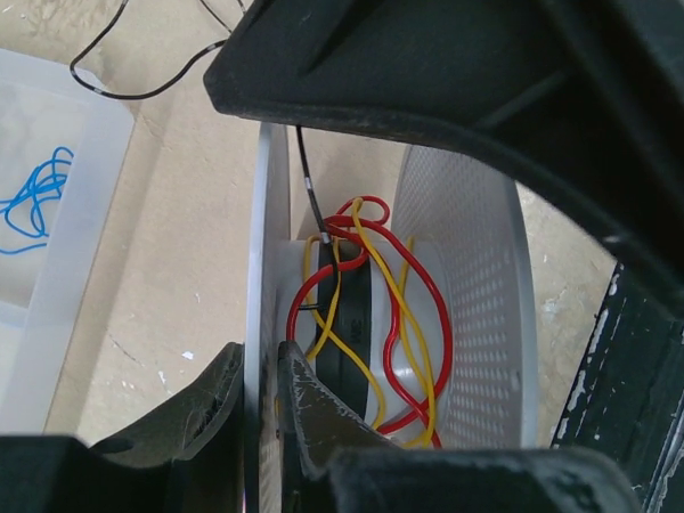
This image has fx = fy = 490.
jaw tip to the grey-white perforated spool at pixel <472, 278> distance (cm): 7
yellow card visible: no
